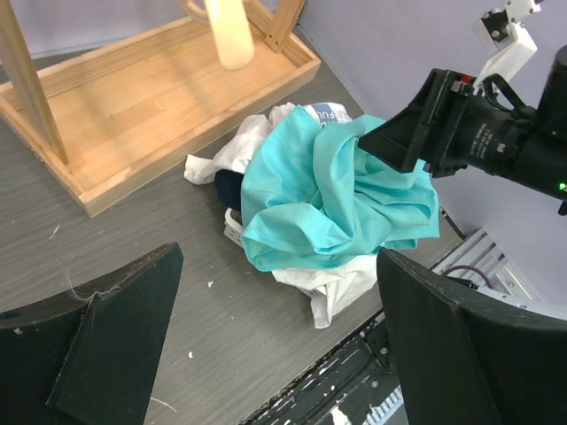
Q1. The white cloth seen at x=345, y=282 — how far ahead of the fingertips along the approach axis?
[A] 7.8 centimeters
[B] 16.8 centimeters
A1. [B]

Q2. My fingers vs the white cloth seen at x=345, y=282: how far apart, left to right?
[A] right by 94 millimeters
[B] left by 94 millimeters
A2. [A]

